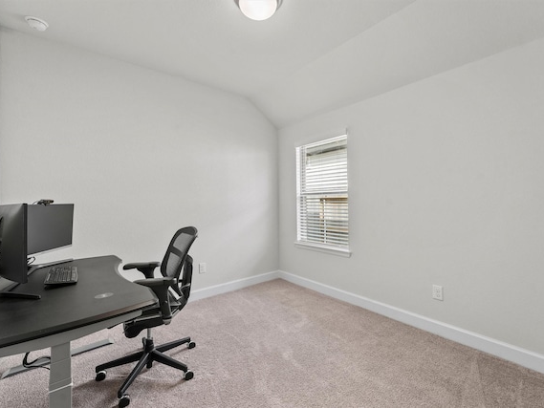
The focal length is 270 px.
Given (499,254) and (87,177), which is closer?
(499,254)

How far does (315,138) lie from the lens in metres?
3.55

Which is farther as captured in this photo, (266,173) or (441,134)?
(266,173)

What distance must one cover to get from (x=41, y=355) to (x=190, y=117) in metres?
2.68

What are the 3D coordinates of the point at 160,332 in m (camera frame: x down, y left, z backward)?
(1.18, 1.02, -2.53)

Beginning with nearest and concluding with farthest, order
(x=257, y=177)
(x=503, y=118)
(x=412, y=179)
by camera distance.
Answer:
(x=503, y=118) → (x=412, y=179) → (x=257, y=177)

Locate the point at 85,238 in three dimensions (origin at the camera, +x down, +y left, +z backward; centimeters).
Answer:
(33, 180, -269)

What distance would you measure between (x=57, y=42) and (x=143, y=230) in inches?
76.0

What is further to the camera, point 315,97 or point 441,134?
point 315,97

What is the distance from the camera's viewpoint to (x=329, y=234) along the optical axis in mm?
3480

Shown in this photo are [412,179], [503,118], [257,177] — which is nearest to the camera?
[503,118]

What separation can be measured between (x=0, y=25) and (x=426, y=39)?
11.5 feet

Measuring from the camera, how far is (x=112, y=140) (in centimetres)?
285

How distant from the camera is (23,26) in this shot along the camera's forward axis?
91.9 inches

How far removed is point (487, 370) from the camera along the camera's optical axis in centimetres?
188

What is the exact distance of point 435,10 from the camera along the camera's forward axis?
197cm

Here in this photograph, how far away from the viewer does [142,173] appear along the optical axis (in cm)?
303

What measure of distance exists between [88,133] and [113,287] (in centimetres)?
188

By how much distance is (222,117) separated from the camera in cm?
361

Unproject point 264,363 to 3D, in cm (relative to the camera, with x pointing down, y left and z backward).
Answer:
(119, 5, -204)

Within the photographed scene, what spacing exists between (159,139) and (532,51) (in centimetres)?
336

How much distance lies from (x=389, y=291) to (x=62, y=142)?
11.5 feet

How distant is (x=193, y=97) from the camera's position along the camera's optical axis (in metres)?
3.37
